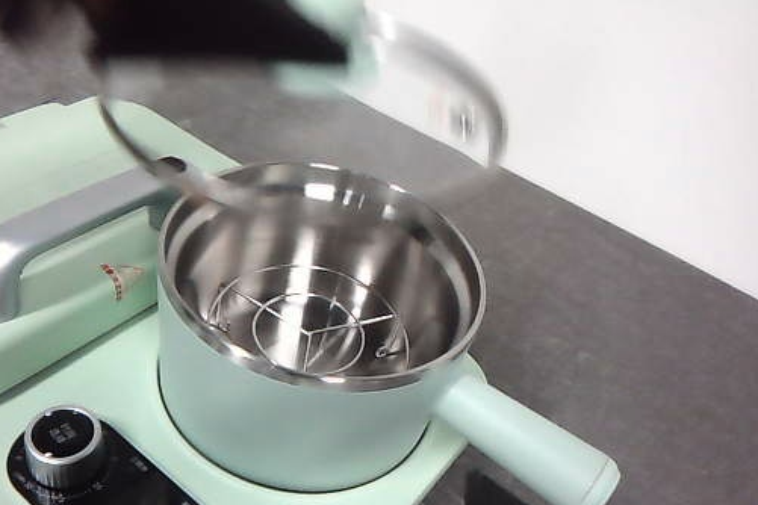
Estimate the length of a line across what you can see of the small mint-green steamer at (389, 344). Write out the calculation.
Real size ≈ 14.7 cm
Endpoints: (376, 476), (406, 192)
Size in pixels = √((406 - 376)² + (476 - 192)²) = 286 px
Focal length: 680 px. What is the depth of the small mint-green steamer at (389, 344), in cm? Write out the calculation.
Distance from the camera = focal length × real size / size in pixels = 680 × 14.7 / 286 = 35.0 cm
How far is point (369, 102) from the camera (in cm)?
75.2
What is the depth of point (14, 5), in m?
0.24
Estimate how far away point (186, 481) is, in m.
0.32
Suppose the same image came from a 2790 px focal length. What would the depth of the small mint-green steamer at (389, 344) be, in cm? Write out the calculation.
Distance from the camera = focal length × real size / size in pixels = 2790 × 14.7 / 286 = 143.4 cm
